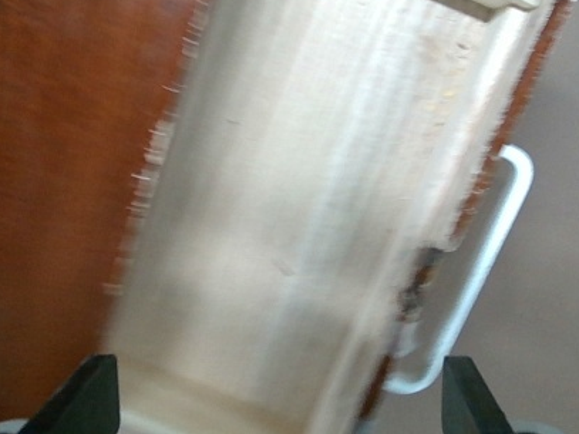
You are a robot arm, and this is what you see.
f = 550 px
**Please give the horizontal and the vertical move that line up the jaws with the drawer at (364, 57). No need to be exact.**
4 centimeters to the right and 11 centimeters up.

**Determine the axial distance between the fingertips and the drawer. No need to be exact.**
18 centimeters.

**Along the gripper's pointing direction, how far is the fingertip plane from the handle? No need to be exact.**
16 centimeters.

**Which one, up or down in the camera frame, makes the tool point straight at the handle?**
Up.

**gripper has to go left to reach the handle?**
No.

